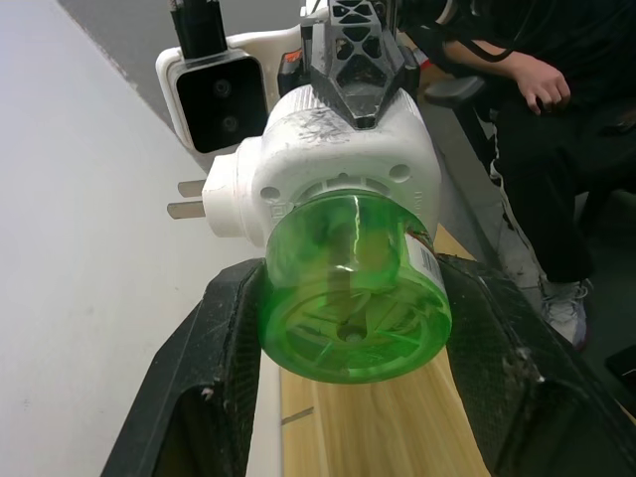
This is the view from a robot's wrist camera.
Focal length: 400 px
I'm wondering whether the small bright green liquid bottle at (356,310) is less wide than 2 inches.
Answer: yes
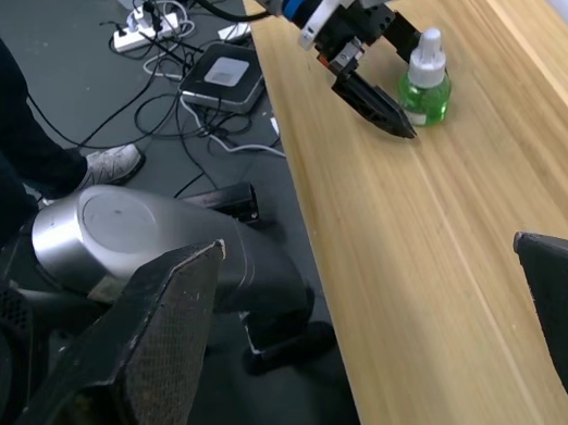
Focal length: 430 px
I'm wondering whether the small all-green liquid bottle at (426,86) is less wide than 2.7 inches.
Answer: yes
